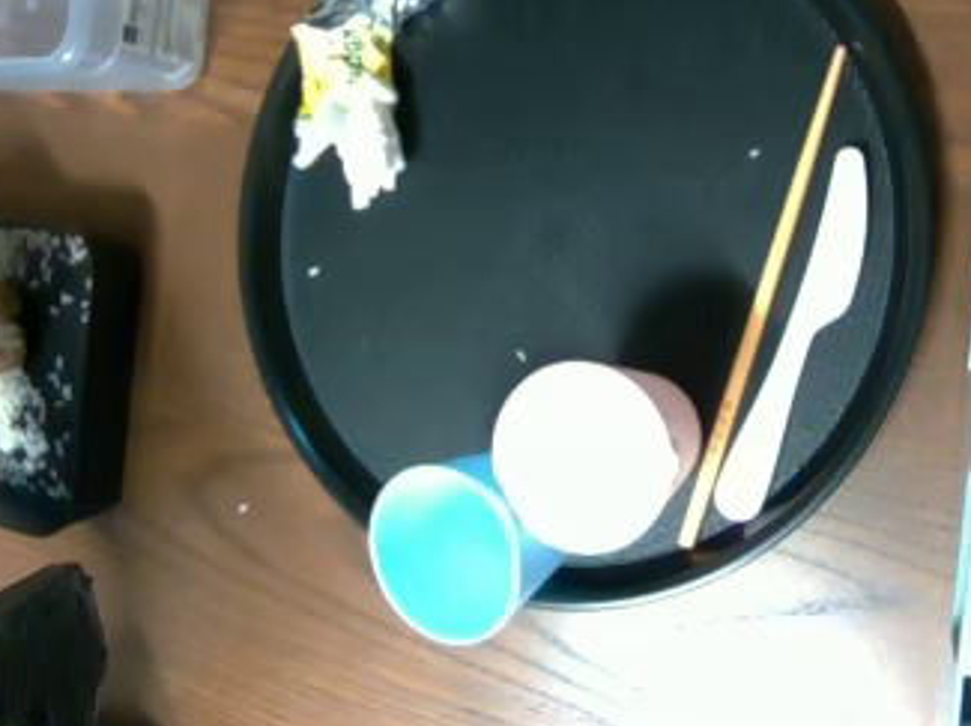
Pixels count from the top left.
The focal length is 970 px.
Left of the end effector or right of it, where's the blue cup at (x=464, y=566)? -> left
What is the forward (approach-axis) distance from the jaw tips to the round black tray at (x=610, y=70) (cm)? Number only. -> 40.6
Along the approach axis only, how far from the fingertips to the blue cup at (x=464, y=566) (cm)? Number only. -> 26.4
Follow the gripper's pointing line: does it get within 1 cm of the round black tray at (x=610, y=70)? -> Nope.
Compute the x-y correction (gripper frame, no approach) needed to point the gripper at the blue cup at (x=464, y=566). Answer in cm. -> left: 5.8, then down: 21.6
